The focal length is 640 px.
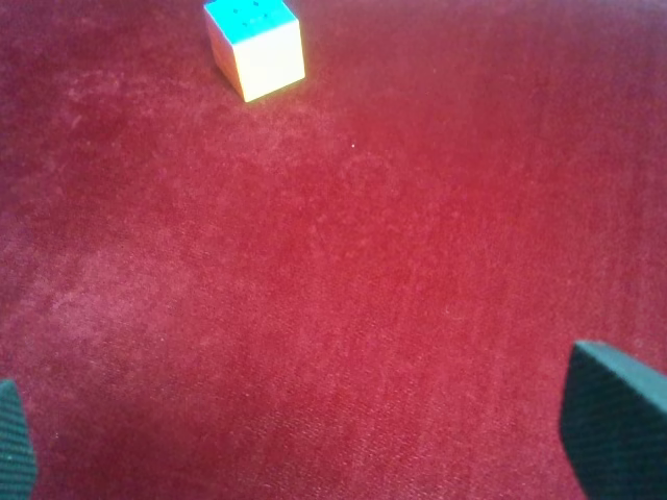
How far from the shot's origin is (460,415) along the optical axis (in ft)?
1.262

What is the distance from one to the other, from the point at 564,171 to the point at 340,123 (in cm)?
17.7

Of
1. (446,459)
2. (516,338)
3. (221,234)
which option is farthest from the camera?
(221,234)

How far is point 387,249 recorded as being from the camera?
17.70 inches

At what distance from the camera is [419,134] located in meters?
0.508

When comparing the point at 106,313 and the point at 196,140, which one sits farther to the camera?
the point at 196,140

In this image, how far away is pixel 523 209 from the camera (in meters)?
0.465

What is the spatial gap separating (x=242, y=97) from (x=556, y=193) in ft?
0.864

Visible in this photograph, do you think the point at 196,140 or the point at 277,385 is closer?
the point at 277,385

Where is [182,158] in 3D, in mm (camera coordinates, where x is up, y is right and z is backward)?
(82, -122, -500)

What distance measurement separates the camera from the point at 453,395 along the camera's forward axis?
391mm

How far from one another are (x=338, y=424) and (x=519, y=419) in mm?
108

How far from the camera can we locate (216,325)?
0.420 meters

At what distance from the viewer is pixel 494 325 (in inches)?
16.37

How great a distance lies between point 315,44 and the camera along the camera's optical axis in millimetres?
572

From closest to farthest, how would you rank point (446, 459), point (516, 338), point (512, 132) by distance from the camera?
point (446, 459) → point (516, 338) → point (512, 132)

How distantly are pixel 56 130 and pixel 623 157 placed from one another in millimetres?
446

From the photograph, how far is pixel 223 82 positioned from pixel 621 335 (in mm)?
369

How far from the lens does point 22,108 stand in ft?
1.754

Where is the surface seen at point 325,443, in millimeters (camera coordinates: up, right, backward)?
(-105, -8, -377)

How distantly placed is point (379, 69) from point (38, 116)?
286mm

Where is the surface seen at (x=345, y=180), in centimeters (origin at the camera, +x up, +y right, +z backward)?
(6.3, 0.4, -48.4)

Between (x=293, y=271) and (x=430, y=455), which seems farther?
(x=293, y=271)
